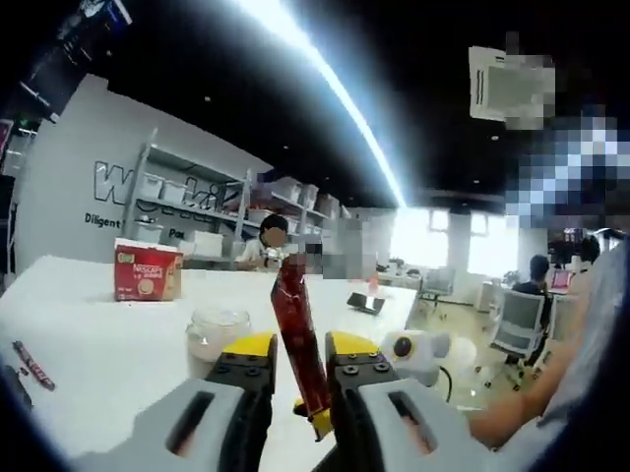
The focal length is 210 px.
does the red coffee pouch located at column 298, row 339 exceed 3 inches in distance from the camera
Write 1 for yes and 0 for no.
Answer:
1
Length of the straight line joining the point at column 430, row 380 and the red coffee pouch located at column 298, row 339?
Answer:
Somewhere around 16.7 centimetres.
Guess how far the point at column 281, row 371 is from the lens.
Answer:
Its depth is about 34.6 centimetres.
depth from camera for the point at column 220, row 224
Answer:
Depth: 309.9 centimetres.
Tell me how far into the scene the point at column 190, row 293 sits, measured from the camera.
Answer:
Estimated at 70.4 centimetres.
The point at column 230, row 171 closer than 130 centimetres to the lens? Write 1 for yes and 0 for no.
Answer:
0
